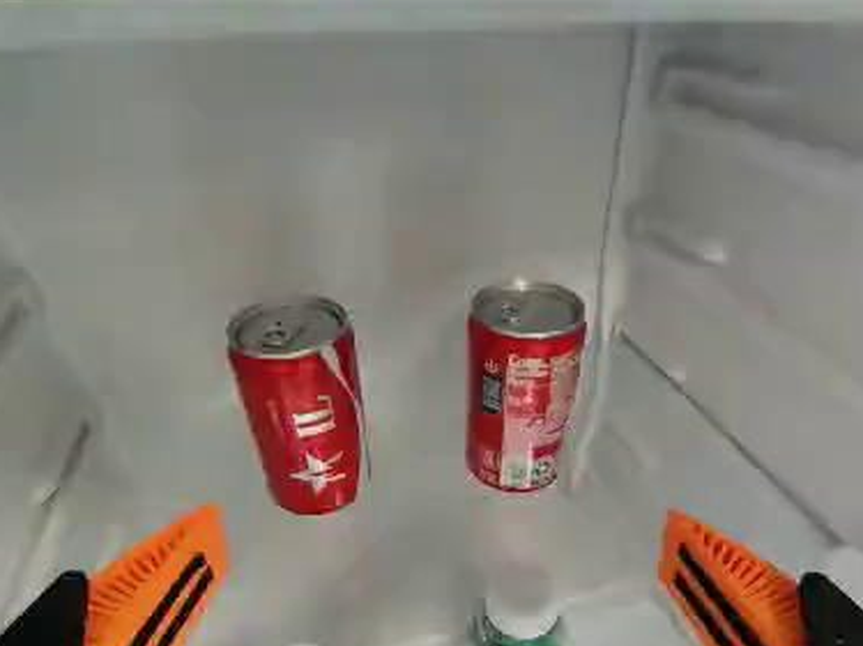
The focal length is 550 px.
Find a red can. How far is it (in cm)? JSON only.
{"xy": [528, 325], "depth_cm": 25.2}
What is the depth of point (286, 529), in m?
0.447
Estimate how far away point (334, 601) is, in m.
0.436
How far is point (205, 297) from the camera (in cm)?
34.7
